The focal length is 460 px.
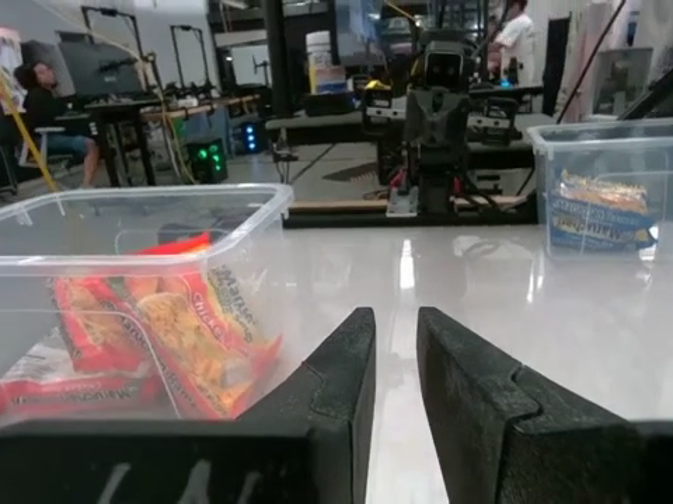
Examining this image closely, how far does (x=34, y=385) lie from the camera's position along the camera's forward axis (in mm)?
336

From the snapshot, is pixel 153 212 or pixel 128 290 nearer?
pixel 128 290

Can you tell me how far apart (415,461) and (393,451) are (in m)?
0.017

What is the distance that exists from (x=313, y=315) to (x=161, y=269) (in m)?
0.258

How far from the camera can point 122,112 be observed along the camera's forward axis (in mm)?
4315

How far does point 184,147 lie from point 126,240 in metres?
4.887

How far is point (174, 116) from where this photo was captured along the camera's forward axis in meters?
4.782

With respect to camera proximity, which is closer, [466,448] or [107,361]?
[466,448]

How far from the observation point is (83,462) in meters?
0.035

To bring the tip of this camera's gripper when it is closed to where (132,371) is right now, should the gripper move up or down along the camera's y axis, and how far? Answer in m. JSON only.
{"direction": "down", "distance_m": 0.063}

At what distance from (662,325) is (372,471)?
317mm

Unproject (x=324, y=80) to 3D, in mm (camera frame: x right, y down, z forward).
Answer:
(-31, -473, 1257)

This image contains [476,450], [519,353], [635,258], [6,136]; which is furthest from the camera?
[6,136]

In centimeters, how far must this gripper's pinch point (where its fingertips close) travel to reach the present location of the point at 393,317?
37.1

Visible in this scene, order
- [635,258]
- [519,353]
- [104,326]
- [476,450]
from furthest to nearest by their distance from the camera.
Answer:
1. [635,258]
2. [519,353]
3. [104,326]
4. [476,450]

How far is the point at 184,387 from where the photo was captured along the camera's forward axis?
1.047 ft

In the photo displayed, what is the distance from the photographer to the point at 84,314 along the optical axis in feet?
0.987

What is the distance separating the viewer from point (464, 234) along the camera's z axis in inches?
27.08

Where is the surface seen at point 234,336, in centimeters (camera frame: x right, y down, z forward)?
(-7.8, 6.6, 35.6)

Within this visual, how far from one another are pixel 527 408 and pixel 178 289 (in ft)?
0.880

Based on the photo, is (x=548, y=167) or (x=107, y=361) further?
(x=548, y=167)

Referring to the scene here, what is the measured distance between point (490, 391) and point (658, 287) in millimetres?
528

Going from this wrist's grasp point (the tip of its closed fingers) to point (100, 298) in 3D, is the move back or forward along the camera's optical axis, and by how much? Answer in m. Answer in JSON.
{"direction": "forward", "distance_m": 0.184}

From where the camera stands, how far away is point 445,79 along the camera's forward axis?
0.540 m

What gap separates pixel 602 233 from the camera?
0.544 meters

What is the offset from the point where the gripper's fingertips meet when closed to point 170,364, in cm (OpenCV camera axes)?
(-12.9, 5.7, 20.6)

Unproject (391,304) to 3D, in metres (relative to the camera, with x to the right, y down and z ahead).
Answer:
(0.062, 0.058, 0.501)
